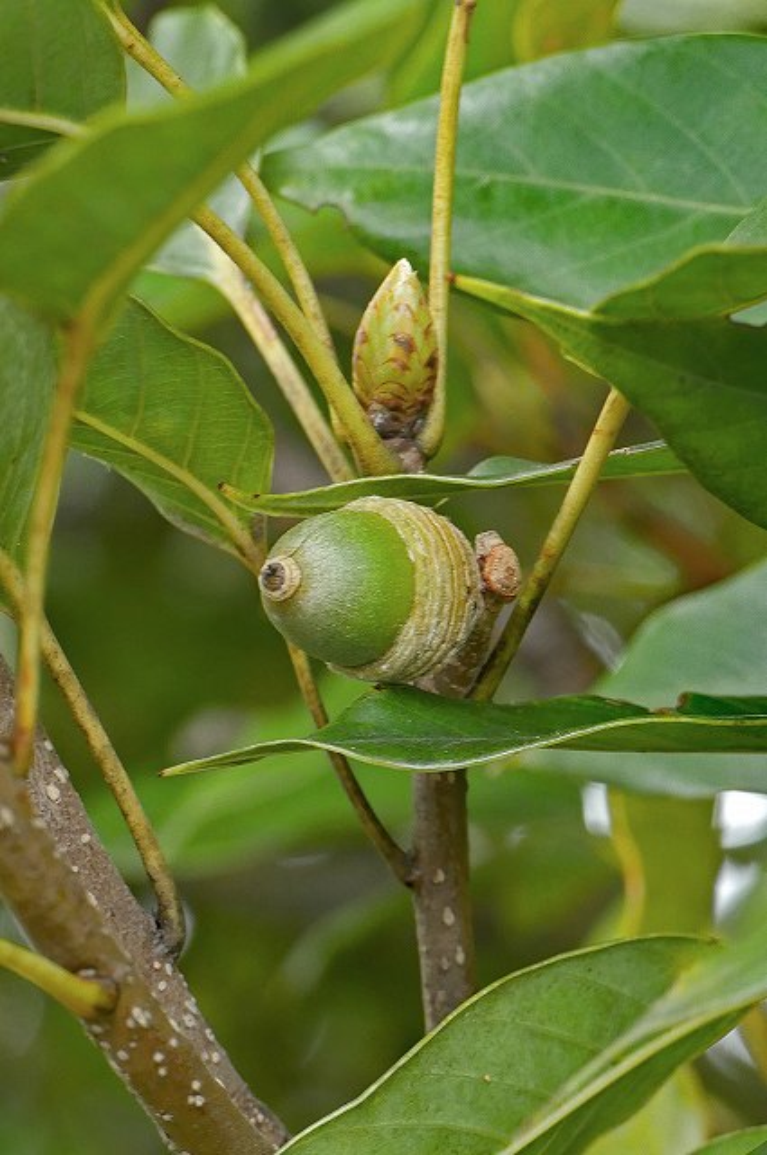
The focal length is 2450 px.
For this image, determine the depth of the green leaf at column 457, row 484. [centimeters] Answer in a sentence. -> Measured from the camera, the green leaf at column 457, row 484 is 21.2 centimeters away.
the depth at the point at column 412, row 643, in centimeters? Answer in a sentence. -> From where the picture was taken, the point at column 412, row 643 is about 21.4 centimeters away.
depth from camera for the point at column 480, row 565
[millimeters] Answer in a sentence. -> The camera sees the point at column 480, row 565 at a depth of 223 millimeters.
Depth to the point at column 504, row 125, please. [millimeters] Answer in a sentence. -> In camera coordinates, the point at column 504, row 125 has a depth of 266 millimeters.
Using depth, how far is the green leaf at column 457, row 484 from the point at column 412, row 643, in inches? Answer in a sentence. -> The green leaf at column 457, row 484 and the point at column 412, row 643 are 0.6 inches apart.
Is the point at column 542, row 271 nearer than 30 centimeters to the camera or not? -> yep
